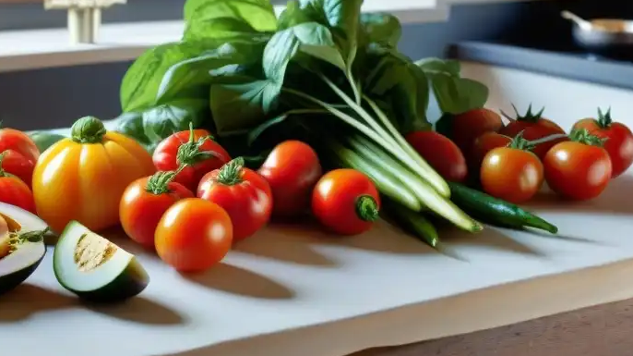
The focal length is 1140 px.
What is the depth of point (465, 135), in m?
1.553
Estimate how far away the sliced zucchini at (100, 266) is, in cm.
109.4
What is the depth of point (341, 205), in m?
1.289
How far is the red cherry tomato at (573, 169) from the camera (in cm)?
141.0
